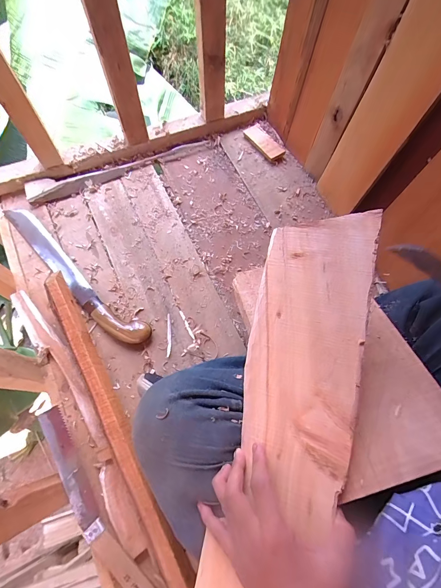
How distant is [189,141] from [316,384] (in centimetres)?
66.8

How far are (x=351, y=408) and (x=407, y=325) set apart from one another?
0.203 metres

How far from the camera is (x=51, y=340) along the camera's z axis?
1.815ft

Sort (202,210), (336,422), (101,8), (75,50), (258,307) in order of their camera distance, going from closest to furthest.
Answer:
(336,422) < (258,307) < (101,8) < (202,210) < (75,50)

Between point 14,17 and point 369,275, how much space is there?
5.554 feet

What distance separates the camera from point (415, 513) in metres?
0.291

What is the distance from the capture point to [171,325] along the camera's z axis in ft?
1.967

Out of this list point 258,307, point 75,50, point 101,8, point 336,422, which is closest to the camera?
point 336,422

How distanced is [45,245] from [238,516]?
0.622 meters

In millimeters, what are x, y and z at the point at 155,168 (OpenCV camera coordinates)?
(-161, -310, 737)

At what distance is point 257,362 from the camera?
1.152 ft

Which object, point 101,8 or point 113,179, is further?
point 113,179

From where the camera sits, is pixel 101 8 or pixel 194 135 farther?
pixel 194 135

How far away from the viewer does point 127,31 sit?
4.335ft

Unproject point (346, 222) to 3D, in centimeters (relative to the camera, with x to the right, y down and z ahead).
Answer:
(15.3, -8.6, 35.9)

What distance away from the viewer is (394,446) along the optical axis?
0.336 meters

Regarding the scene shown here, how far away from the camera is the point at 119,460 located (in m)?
0.447

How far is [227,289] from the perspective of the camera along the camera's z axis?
629 millimetres

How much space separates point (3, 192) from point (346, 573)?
2.807ft

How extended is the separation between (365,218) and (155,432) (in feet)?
1.125

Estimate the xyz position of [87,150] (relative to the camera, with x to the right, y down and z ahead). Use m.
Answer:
(-0.312, -0.336, 0.697)

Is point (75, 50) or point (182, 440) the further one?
point (75, 50)

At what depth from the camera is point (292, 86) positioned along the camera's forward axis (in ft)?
2.410
